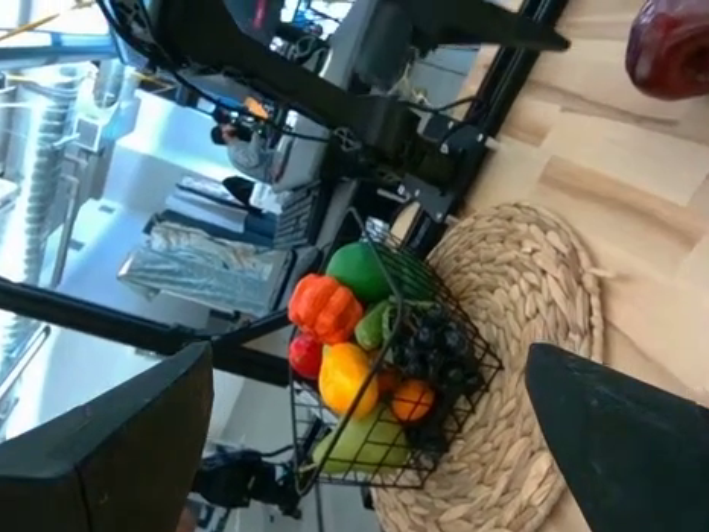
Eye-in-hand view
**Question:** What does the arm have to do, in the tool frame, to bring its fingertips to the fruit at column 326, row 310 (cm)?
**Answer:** Left 1.5 centimeters / down 15.1 centimeters / forward 35.9 centimeters.

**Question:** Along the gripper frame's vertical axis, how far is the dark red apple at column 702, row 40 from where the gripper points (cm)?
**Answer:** Up 8.6 centimeters.

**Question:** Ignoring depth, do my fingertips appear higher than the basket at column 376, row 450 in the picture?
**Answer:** Yes.

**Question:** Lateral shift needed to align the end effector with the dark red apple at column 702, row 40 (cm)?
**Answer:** Right 21.2 centimeters.

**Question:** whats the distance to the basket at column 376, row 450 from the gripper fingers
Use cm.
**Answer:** 38.0 centimeters.

